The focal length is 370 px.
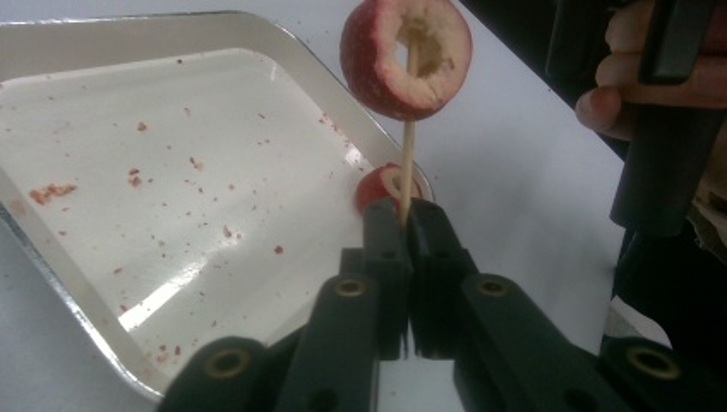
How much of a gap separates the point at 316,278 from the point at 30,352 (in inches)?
3.44

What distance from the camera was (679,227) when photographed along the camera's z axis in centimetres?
13.7

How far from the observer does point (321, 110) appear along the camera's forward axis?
20.8 cm

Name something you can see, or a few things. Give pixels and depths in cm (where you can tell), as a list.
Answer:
- metal tray (283,33): 20.5 cm
- thin wooden skewer (408,162)

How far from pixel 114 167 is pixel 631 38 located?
0.615ft

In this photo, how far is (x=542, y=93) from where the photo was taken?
414 millimetres

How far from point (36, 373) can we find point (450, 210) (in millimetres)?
190

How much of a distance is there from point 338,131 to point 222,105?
0.202ft

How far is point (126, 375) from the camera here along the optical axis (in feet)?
0.30

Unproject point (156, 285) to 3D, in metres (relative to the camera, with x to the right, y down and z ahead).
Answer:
(-0.067, 0.026, 0.120)

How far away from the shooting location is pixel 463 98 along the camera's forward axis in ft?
1.02

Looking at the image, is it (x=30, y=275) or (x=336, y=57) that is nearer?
(x=30, y=275)

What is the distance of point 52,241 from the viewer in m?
0.11

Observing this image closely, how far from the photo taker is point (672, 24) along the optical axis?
0.299ft

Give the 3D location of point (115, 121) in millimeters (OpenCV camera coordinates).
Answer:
(-96, -33, 144)

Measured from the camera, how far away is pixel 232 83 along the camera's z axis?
0.18 meters

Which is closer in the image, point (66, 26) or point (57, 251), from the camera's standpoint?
point (57, 251)

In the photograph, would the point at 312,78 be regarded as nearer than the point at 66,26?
No
